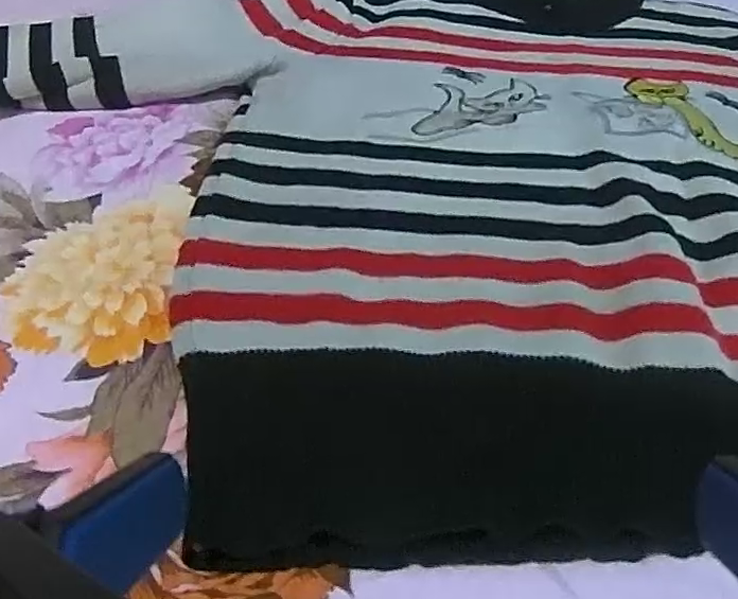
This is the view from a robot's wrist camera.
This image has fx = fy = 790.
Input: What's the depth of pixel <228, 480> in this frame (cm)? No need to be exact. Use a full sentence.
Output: Pixel <228, 480> appears at a camera distance of 30 cm.
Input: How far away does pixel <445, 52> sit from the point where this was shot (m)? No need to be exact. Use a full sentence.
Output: Along the camera's viewing axis, pixel <445, 52> is 0.57 m out.
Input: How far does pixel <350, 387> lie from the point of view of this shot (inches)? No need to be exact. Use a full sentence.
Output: Along the camera's viewing axis, pixel <350, 387> is 13 in out.
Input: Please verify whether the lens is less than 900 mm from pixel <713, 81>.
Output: yes
